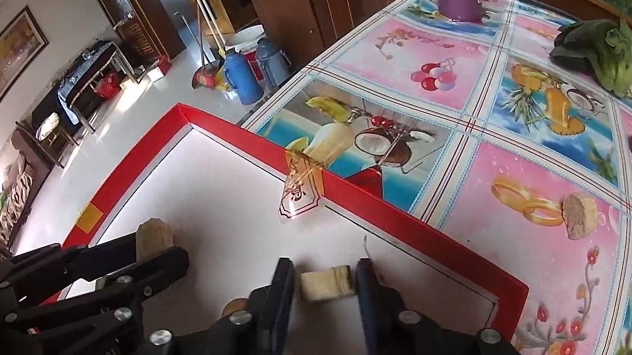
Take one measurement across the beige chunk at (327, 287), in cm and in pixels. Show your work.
True size ≈ 1.3 cm
Edges: (324, 270), (329, 299)
Apparent size = √((329 - 324)² + (299 - 270)²) = 29 px
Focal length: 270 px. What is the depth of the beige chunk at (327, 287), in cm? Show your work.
Depth = focal length × true size / apparent size = 270 × 1.3 / 29 = 12.1 cm
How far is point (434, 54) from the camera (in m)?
0.226
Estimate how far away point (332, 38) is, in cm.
123.5
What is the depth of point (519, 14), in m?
0.257
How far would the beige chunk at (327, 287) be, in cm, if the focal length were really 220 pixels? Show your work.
Depth = focal length × true size / apparent size = 220 × 1.3 / 29 = 9.9 cm
